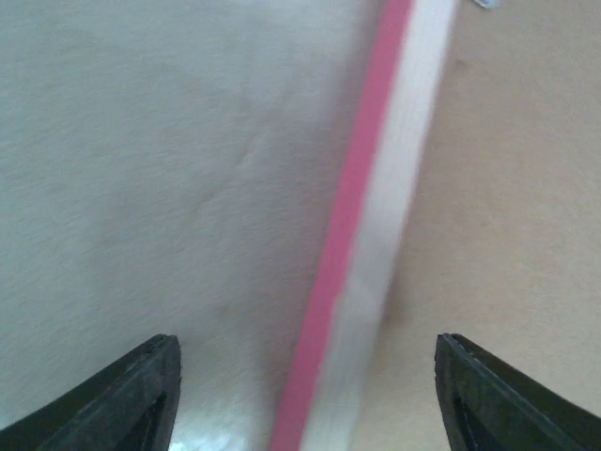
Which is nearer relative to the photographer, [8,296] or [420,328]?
[8,296]

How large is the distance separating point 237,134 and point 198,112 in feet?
0.039

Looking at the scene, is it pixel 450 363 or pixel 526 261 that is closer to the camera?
pixel 450 363

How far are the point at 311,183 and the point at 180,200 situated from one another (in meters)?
0.038

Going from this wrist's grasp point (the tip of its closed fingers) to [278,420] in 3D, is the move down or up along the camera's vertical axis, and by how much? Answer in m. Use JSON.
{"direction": "down", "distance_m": 0.023}

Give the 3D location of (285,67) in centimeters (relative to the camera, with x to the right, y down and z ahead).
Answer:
(-0.5, -4.7, 10.9)

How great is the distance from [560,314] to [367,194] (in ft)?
0.341

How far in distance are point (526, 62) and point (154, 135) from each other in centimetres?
13.8

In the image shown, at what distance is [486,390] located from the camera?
70 millimetres

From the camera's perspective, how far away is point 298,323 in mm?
110

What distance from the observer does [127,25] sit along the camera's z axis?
3.71 inches

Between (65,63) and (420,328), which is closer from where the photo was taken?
(65,63)

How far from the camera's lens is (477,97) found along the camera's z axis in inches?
5.16

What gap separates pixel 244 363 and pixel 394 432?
58 mm

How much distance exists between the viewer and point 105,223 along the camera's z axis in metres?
0.093

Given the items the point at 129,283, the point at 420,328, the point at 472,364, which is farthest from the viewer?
the point at 420,328

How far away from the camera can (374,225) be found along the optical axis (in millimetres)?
102

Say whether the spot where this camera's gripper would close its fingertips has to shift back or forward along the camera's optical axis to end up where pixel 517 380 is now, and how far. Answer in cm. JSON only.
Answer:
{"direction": "back", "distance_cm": 3.0}

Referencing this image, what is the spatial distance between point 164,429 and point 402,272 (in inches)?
3.22

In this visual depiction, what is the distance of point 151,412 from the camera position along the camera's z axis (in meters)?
0.083

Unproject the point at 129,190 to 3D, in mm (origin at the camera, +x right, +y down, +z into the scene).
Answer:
(-45, -9, 95)

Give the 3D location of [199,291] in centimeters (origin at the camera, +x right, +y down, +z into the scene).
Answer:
(-2.8, 1.8, 10.1)

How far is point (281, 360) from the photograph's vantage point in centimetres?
10.9

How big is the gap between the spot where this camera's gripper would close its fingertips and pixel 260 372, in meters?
0.019

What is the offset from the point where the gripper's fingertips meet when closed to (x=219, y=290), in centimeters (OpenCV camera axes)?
(-2.4, -1.6, 0.7)

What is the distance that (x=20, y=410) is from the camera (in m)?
0.087

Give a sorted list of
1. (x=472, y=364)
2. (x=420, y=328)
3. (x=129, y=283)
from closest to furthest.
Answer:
(x=472, y=364) → (x=129, y=283) → (x=420, y=328)
